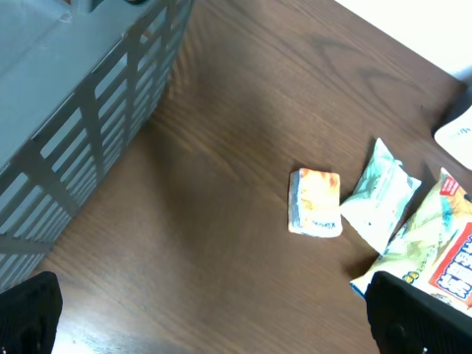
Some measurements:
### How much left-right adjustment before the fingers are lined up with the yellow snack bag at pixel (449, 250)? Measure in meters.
right 0.262

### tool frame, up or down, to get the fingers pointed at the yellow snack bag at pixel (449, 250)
down

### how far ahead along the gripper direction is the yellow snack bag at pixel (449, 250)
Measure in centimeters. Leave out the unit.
20.5

